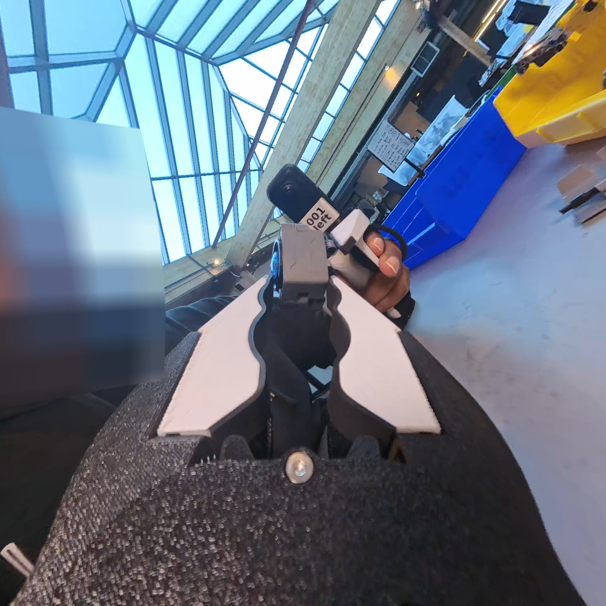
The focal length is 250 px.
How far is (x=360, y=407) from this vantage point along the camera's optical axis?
0.221 ft

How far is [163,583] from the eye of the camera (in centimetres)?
3.8

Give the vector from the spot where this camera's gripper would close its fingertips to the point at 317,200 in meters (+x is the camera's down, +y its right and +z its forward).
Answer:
(-0.099, 0.017, 0.128)

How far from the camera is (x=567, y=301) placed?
0.524ft

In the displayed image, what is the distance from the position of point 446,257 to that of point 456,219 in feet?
0.185

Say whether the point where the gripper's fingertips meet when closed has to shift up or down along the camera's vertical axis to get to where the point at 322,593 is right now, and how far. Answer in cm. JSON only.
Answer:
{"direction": "down", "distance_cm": 5.7}

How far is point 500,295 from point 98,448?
0.273 meters

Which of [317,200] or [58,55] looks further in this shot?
[58,55]

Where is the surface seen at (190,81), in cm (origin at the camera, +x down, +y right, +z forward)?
(-403.7, -205.7, 463.6)

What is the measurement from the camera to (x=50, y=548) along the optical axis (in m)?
0.044

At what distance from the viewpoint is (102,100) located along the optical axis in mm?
3706

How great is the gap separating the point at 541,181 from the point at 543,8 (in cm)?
339.0

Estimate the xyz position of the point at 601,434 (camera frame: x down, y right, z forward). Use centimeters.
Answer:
(5.3, 12.1, 10.3)

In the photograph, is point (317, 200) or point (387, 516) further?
point (317, 200)

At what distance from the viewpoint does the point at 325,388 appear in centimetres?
52.4

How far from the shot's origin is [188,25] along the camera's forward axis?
13.278 ft

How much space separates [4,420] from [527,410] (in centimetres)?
38.1

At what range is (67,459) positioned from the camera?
0.206 metres

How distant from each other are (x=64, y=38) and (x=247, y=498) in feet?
16.613

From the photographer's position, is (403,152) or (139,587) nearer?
(139,587)

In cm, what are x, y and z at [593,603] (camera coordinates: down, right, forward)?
(9.2, 8.9, 7.8)

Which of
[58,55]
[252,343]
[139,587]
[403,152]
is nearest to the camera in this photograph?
[139,587]

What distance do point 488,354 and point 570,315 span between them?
51mm

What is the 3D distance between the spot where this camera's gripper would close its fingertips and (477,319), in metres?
0.171

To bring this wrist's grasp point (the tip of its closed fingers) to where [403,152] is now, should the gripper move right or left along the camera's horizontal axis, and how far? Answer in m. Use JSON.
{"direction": "right", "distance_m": 0.798}

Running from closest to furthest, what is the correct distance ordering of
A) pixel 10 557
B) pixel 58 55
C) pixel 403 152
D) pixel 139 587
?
pixel 139 587, pixel 10 557, pixel 403 152, pixel 58 55

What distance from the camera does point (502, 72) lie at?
162.93 inches
